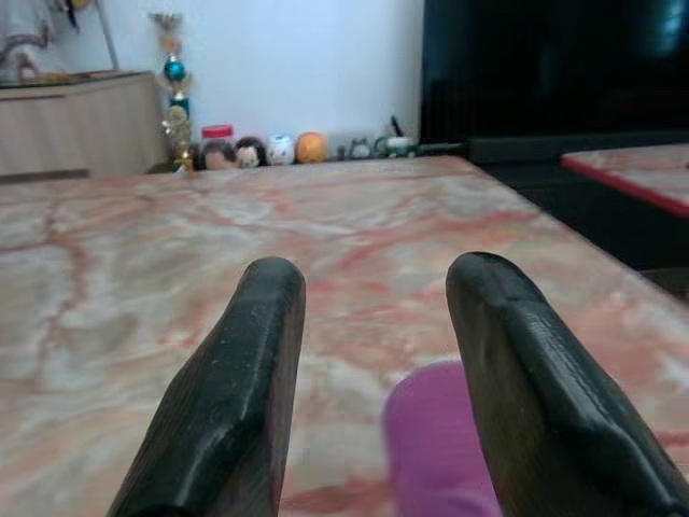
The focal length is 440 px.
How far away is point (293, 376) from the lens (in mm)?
88

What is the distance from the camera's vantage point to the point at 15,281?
47.6cm

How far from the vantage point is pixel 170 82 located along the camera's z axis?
1.384m

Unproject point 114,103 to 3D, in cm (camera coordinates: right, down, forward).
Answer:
(-58.2, -39.4, 108.7)

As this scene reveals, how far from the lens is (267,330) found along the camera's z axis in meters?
0.070

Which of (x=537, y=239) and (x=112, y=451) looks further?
(x=537, y=239)

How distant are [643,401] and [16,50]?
4.845 ft

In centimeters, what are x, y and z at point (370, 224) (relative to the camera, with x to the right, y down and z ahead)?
(3.2, -4.7, 57.9)

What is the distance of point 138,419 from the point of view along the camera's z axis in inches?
11.22

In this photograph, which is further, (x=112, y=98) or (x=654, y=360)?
(x=112, y=98)

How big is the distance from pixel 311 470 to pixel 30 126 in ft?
3.283

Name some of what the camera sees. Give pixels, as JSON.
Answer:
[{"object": "cup", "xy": [436, 443]}]

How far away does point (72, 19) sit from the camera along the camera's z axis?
4.255 feet

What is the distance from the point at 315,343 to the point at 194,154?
127.4 cm

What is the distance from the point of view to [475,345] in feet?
0.288

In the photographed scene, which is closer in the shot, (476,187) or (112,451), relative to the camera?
(112,451)

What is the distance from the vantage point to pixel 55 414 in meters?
0.292

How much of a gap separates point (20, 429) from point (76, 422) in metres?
0.034
